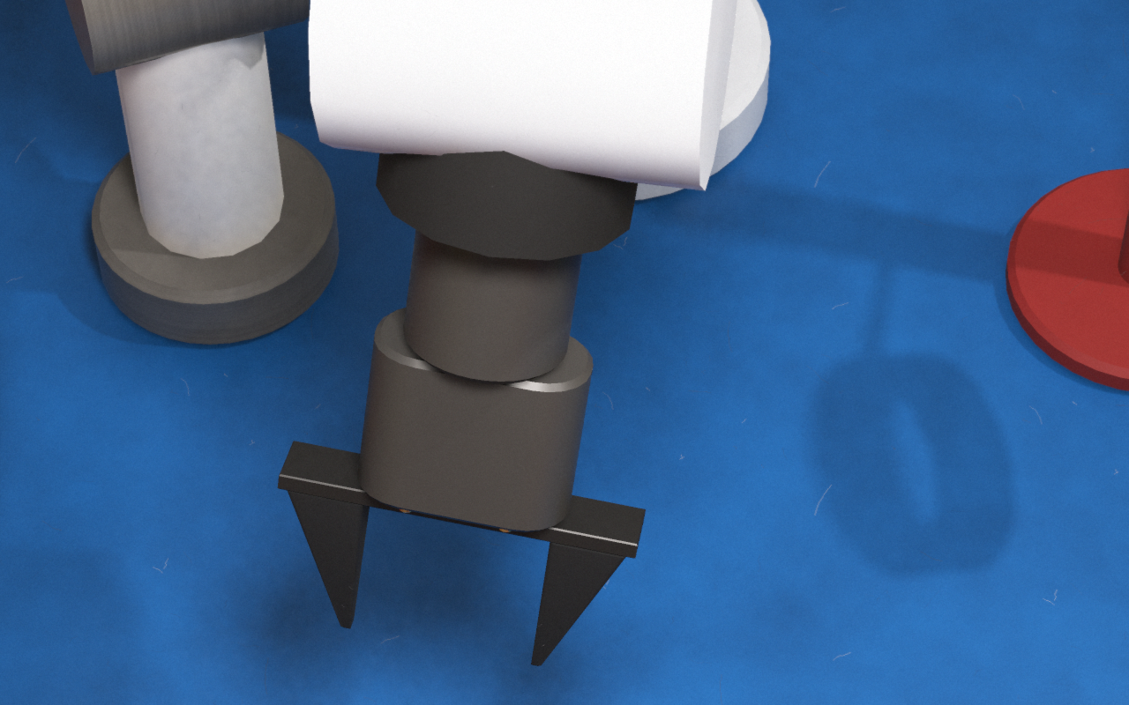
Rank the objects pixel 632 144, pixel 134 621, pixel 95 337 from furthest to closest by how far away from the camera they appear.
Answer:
pixel 95 337 → pixel 134 621 → pixel 632 144

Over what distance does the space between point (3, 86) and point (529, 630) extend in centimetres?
38.6

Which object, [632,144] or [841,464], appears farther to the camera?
[841,464]

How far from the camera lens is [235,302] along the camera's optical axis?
1305 millimetres

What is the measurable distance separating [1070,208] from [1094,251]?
2.6 centimetres

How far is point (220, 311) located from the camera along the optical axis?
4.291 ft

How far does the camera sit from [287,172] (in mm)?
1344

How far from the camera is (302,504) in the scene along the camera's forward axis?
1.05 metres

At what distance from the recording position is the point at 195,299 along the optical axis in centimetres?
130.3

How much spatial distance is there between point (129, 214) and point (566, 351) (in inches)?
14.67

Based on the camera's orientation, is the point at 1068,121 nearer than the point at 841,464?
No

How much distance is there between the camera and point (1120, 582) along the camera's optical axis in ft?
4.09

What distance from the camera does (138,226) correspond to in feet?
4.35

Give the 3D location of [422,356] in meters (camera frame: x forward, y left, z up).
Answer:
(0.999, 0.046, -0.001)

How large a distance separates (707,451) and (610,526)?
253 millimetres

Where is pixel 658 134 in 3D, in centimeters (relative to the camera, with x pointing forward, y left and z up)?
(91.2, -2.8, 6.4)

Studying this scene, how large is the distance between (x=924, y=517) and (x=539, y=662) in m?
0.25

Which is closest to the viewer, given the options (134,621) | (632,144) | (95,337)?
(632,144)

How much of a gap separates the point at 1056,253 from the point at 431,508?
0.41 meters

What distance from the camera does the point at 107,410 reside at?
130.8 cm

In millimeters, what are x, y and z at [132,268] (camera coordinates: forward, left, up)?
(1311, 182, 36)

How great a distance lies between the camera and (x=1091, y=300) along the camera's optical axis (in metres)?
1.32

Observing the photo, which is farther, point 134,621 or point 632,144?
point 134,621
